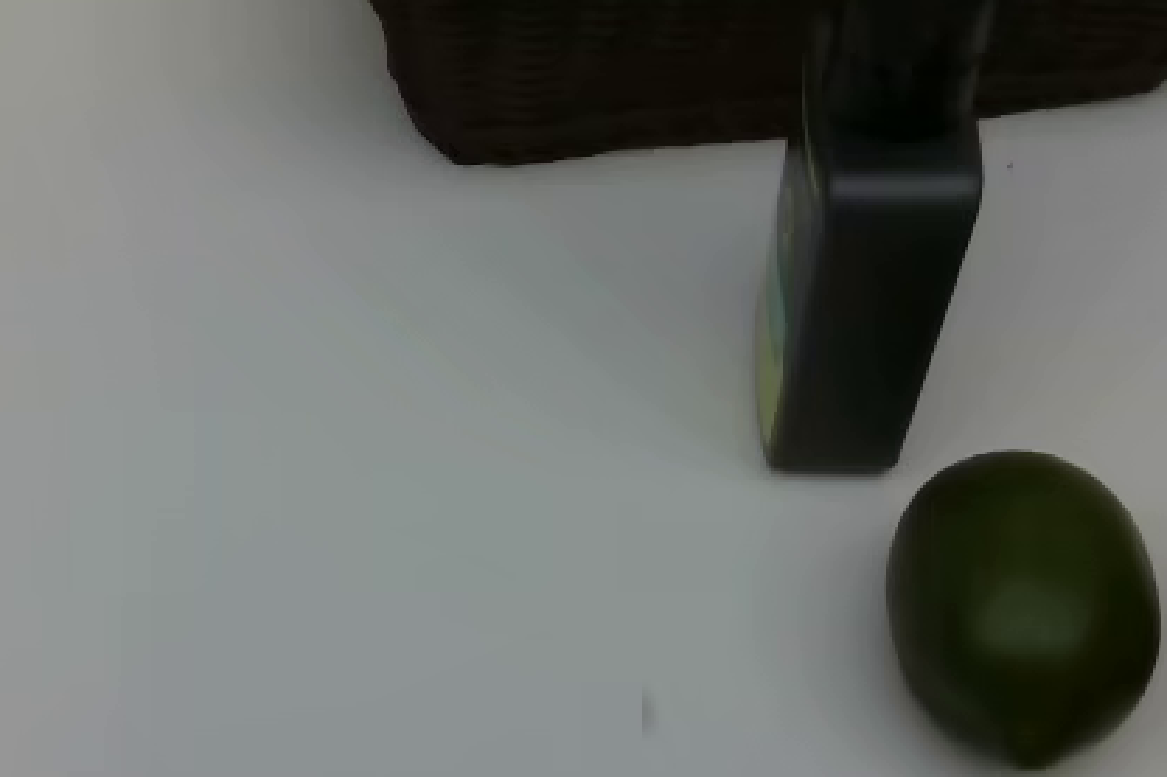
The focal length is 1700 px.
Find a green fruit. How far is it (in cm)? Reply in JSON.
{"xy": [1019, 587], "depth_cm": 37.1}
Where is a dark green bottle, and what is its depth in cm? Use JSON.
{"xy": [882, 194], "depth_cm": 36.8}
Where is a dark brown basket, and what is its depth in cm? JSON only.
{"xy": [570, 15], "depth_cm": 46.1}
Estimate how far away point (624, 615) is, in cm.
42.4
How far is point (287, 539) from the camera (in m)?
0.44
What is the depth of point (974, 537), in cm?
38.1
